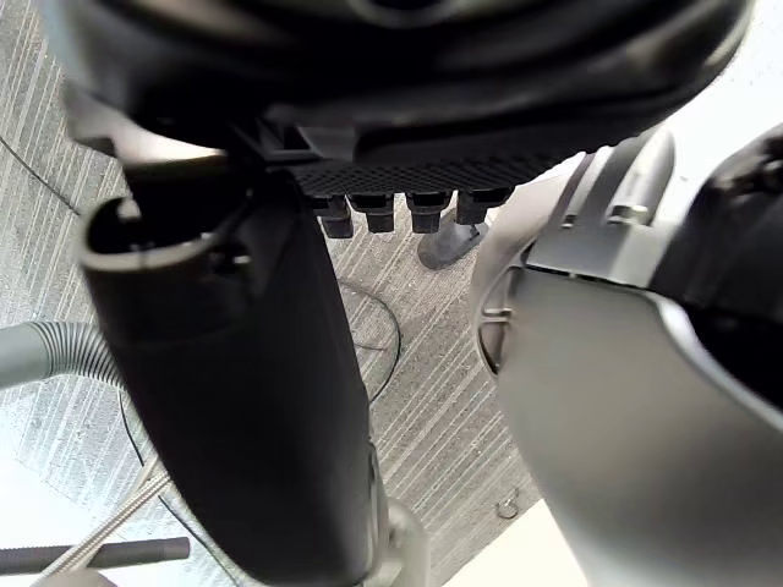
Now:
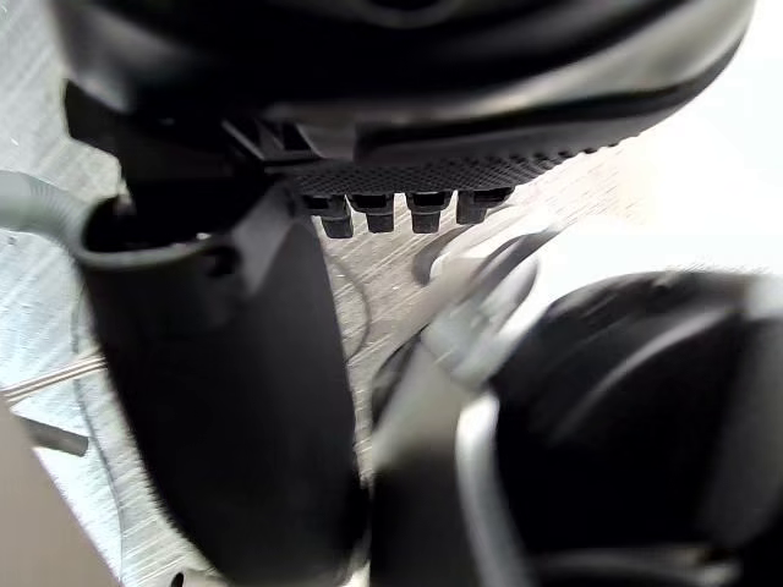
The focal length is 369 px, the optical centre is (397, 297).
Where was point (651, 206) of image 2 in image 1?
hidden
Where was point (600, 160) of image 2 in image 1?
hidden
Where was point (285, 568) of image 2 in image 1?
on the gripper
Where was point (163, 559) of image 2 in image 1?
out of view
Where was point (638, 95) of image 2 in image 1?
on the gripper
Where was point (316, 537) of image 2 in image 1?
on the gripper
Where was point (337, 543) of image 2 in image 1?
on the gripper
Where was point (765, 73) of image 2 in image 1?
out of view
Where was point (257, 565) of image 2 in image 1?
on the gripper
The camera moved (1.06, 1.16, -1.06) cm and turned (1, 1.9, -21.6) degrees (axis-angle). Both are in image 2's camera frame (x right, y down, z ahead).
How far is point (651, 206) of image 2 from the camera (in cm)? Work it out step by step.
Match in image 1: hidden, so can't triangulate
Depth ≈ 56.9 cm
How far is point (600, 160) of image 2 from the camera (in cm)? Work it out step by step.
Match in image 1: hidden, so can't triangulate
Depth ≈ 57.4 cm
